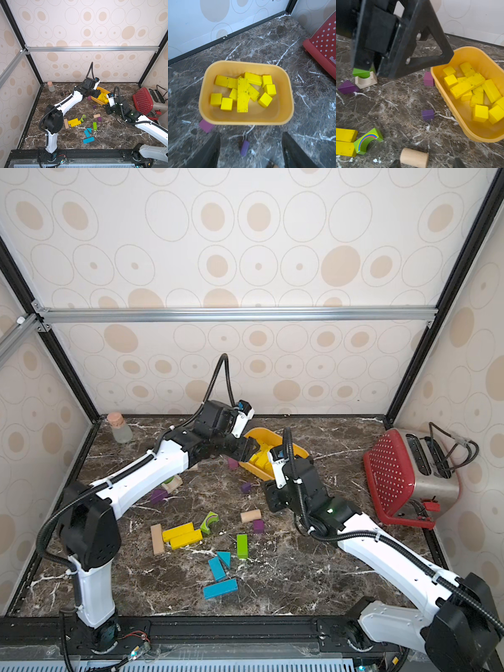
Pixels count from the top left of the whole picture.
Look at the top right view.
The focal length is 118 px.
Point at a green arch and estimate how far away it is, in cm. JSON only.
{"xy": [368, 140], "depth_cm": 29.9}
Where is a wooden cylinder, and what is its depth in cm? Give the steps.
Location: (414, 157)
Endpoints: (400, 155), (427, 161)
Size in pixels = √((427 - 400)² + (161 - 155)²) = 28 px
Actual size ≈ 6.2 cm
Distance from the camera = focal length × actual size / size in pixels = 118 × 6.2 / 28 = 26.1 cm
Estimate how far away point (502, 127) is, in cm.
28.9
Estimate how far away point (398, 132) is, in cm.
31.4
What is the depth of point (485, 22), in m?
0.437
